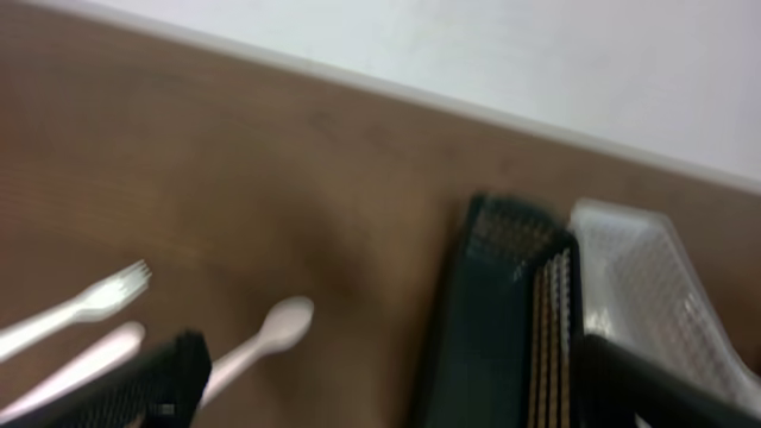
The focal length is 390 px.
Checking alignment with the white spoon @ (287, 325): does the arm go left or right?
Left.
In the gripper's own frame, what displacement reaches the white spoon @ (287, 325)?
8.9 cm to the left; 17.8 cm down; 20.6 cm forward.
